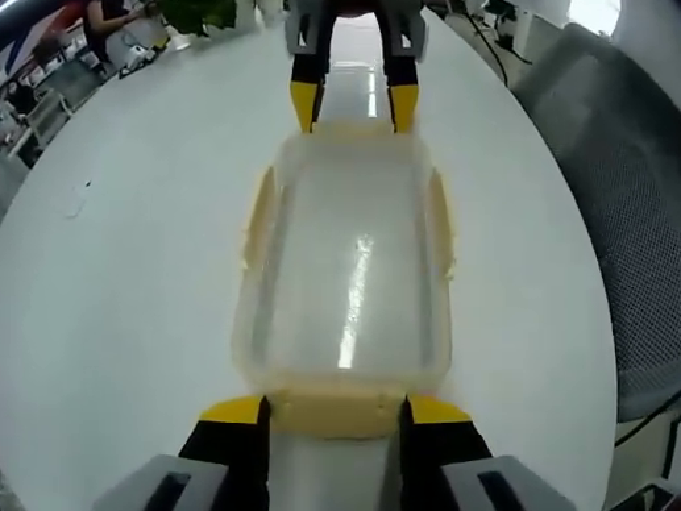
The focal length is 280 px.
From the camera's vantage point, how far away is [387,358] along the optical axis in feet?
0.48

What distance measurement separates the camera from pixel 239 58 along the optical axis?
1.346ft

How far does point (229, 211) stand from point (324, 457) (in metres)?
0.19

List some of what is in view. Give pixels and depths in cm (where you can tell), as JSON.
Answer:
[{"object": "grey mesh office chair", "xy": [644, 225]}, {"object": "glossy round white table", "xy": [117, 278], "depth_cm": 19.2}]

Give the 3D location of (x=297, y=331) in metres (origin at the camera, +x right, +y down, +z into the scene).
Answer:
(-0.025, 0.043, 0.154)

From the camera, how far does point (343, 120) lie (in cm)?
26.2

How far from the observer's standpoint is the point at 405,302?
0.16 metres

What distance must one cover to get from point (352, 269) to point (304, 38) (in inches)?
6.64

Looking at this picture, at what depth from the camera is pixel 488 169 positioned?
22.0 cm

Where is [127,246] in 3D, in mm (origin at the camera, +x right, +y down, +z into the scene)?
(-202, -11, 208)

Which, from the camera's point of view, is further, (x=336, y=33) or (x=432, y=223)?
(x=336, y=33)

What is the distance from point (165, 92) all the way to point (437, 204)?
0.53 meters

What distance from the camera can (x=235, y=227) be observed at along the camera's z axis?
0.20 meters

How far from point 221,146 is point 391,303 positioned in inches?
9.13

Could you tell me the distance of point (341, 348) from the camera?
0.491 feet

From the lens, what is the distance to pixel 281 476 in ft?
0.40

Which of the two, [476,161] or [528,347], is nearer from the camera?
[528,347]

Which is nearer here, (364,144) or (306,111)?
(306,111)
